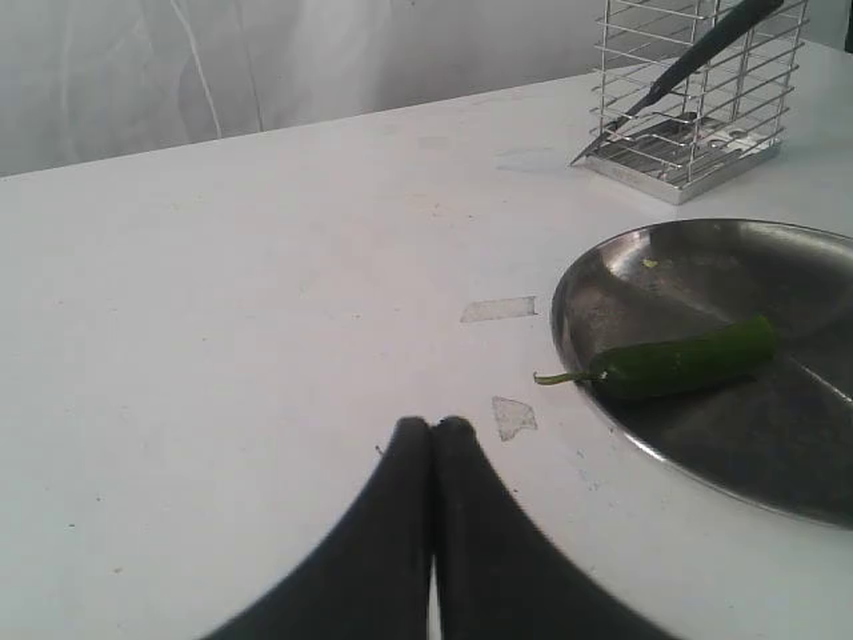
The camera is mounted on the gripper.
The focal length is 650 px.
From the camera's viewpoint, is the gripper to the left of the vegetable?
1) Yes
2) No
1

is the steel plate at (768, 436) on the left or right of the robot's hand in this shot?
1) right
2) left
1

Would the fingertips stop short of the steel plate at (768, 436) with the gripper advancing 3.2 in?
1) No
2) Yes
2

